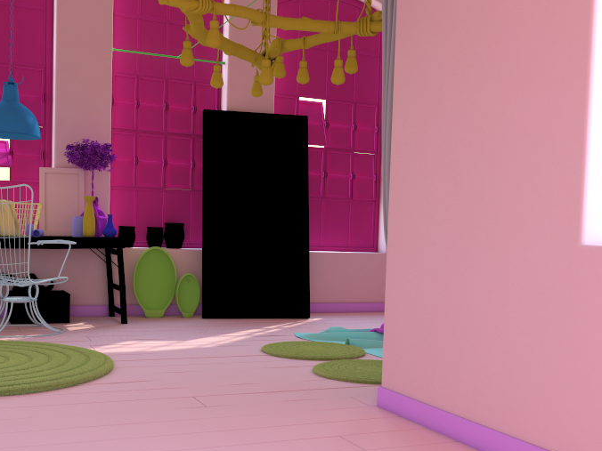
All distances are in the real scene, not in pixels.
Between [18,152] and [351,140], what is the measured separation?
3.75m

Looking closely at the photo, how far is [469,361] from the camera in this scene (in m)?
3.54

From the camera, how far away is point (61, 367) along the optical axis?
479 cm

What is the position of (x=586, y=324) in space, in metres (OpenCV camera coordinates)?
(1.06, 0.37, 2.91)

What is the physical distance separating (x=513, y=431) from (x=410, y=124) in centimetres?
164

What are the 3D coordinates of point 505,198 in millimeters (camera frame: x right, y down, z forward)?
(868, -112, 3368)

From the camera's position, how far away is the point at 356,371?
5144 mm

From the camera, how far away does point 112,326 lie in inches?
284

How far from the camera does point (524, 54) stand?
330 cm

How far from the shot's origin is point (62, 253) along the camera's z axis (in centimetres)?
789

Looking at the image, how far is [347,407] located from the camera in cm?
418

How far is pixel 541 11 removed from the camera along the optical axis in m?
3.22

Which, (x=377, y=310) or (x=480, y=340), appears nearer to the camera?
(x=480, y=340)

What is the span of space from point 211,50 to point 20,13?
1969 mm

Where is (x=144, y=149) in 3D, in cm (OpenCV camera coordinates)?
(-166, -80, 845)

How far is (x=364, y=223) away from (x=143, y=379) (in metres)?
5.18

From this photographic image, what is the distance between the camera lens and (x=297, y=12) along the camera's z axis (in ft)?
30.1

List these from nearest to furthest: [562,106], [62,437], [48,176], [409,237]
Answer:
[562,106], [62,437], [409,237], [48,176]

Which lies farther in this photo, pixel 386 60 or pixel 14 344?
pixel 14 344

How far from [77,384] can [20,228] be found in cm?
320

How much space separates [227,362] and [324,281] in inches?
146

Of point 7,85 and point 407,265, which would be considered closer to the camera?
point 407,265

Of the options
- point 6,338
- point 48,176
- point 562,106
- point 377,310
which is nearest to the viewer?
point 562,106
